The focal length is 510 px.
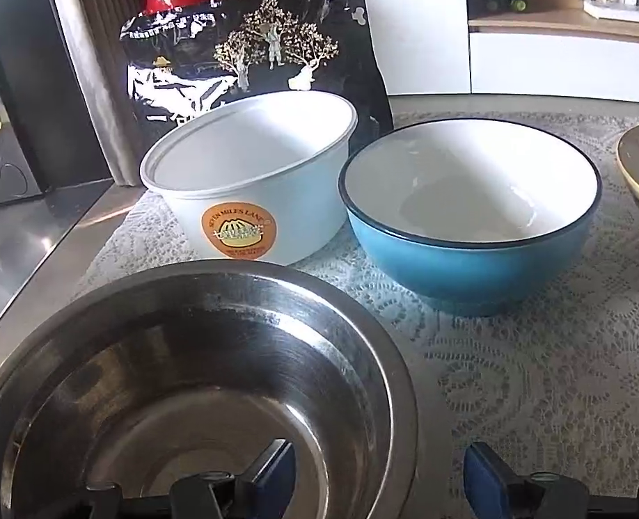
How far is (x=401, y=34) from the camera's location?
60.60 inches

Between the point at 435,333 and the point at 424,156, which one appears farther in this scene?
the point at 424,156

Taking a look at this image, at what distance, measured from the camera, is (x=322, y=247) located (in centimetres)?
34.7

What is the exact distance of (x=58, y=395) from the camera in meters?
0.180

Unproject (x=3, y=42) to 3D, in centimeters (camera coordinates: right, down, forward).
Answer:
(-101.1, -71.7, 132.2)

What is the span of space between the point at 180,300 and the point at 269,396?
0.054 m

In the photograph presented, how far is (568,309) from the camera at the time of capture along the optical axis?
271 mm

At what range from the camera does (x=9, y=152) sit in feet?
5.193

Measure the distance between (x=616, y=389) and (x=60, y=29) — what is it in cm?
154.8

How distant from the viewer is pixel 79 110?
1.437 meters

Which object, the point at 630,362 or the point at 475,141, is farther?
the point at 475,141

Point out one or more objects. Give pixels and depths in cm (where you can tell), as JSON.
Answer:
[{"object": "steel bowl", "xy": [187, 388], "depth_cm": 21.0}, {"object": "black snack bag", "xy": [257, 55], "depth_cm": 39.2}, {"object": "blue bowl", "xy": [473, 207], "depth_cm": 31.8}, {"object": "white tub bowl", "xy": [257, 173]}]

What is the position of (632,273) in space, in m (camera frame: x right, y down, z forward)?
(0.194, 0.004, 0.283)

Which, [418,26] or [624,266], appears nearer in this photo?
[624,266]

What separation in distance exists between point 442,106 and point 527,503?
5.287 ft

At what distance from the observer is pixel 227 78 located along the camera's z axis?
1.336 ft

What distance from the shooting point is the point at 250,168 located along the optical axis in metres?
0.403

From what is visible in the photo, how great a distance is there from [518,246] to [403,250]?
5.2cm
